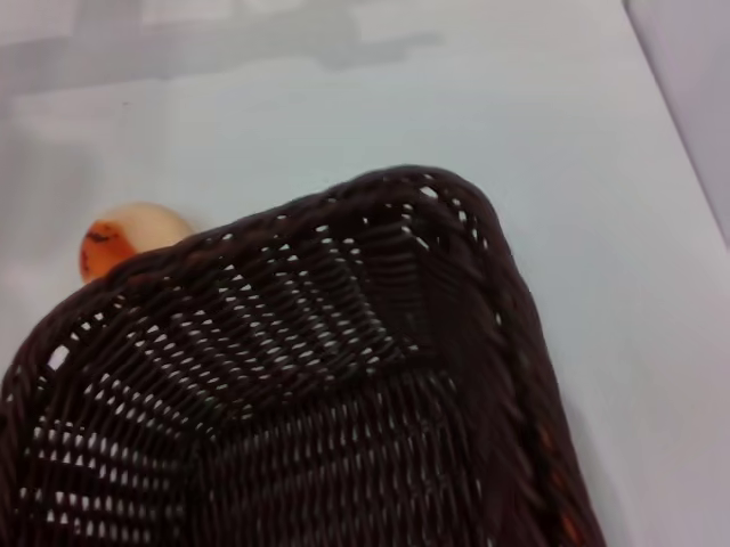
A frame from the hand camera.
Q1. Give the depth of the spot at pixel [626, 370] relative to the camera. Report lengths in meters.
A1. About 0.360 m from the camera.

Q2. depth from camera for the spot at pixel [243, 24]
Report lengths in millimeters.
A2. The spot at pixel [243, 24] sits about 499 mm away.

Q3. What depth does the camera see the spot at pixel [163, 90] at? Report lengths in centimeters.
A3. 46.8 cm from the camera.

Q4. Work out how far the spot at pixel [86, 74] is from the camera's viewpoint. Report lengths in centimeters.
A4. Depth: 47.6 cm.

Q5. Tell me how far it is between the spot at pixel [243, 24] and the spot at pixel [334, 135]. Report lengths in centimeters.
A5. 12.6 cm

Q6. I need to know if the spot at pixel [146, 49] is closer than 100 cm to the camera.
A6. yep

